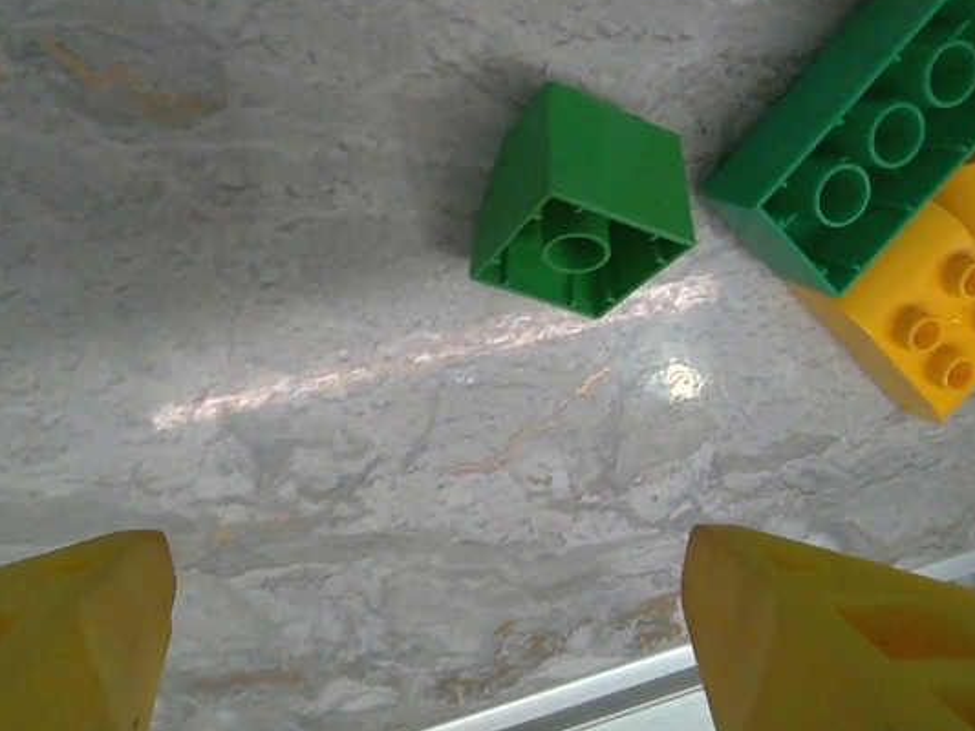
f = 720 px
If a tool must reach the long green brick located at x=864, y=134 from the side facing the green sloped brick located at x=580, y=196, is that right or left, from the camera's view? left
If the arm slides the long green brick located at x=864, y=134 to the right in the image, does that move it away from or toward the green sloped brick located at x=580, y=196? away from
